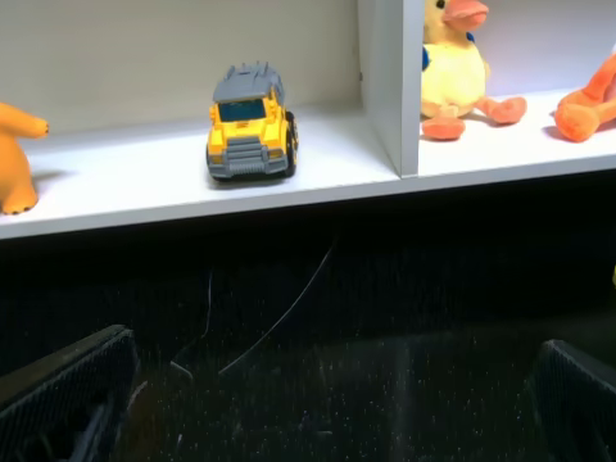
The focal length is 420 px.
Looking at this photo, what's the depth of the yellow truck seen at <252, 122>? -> It's roughly 29.3 cm from the lens.
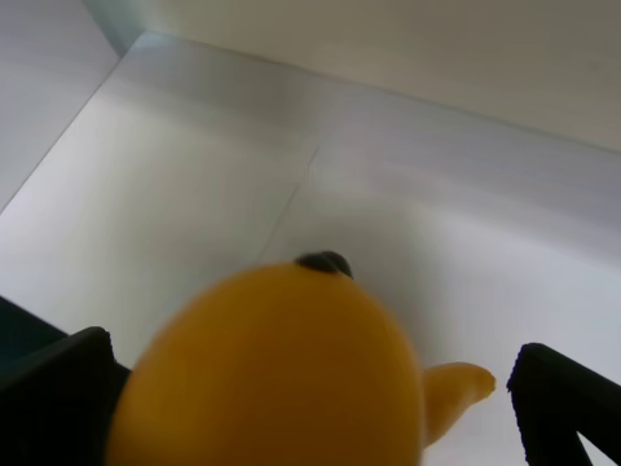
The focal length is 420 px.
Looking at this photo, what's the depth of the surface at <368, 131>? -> It's roughly 23.7 cm from the lens.
